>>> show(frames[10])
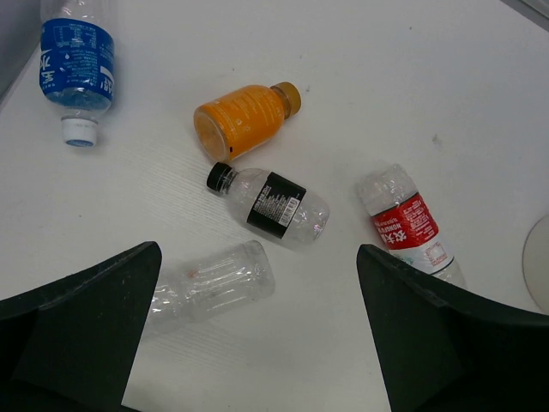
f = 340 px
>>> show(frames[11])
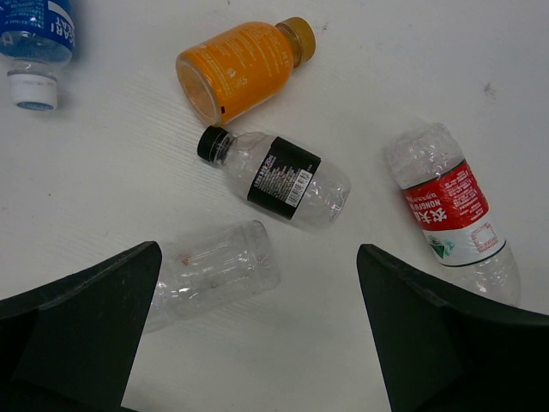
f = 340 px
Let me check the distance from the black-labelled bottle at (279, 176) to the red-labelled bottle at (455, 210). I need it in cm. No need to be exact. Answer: 16
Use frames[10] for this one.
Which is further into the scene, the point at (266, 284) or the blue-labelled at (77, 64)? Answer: point at (266, 284)
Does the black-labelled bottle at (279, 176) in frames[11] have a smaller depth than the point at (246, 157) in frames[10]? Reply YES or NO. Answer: YES
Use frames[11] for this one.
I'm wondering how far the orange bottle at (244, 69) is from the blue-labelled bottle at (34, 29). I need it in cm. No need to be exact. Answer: 15
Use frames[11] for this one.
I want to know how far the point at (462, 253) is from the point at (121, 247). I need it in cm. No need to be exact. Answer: 31
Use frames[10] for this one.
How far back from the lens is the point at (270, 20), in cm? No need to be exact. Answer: 42
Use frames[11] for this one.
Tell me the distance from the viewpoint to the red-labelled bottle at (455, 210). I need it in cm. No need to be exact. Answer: 29
